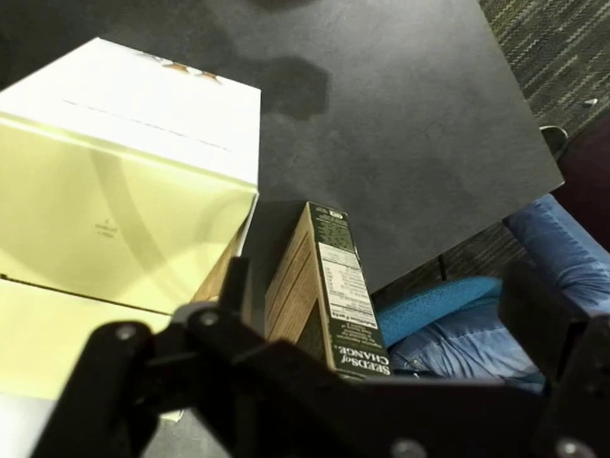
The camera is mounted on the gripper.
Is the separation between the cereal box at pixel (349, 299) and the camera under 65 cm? Yes.
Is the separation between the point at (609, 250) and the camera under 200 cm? Yes.
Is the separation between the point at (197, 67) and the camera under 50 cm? Yes.
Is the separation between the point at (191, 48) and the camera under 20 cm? No.
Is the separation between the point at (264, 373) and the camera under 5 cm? No.
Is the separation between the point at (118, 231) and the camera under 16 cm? No.
